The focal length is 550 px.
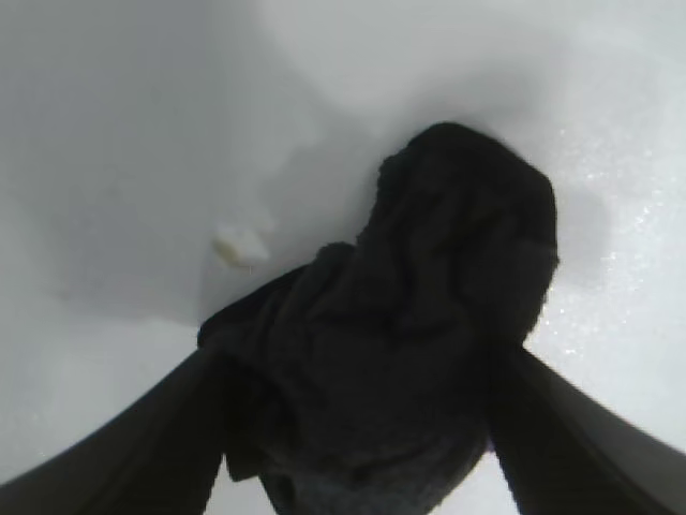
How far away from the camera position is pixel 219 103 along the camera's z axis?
0.472 feet

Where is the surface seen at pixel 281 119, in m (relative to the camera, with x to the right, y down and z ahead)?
(-0.017, -0.033, 0.143)

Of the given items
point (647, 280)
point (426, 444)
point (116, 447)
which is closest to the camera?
point (116, 447)

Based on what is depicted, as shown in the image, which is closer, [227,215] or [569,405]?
[569,405]

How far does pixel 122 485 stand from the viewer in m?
0.070

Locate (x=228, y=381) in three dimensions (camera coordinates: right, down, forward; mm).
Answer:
(-28, 32, 130)

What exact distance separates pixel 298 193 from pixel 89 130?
0.059 metres

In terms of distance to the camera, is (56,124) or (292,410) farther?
(56,124)

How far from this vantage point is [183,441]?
0.094m

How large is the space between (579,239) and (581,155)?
0.86 inches

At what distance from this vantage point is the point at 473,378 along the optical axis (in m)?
0.117

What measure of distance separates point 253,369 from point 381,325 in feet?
0.113

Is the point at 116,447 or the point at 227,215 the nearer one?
the point at 116,447

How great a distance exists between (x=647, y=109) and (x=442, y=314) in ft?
0.233

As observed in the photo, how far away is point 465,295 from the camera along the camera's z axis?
12.0 centimetres

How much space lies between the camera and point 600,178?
13.7 cm

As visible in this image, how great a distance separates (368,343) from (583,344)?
0.069m

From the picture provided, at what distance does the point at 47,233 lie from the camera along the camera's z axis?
161 millimetres

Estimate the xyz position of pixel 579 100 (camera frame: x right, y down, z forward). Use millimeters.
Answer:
(56, -35, 133)

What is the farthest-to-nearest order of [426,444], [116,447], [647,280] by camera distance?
[647,280] > [426,444] > [116,447]

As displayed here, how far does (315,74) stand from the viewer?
13.9 centimetres

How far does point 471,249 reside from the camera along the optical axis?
12.4cm
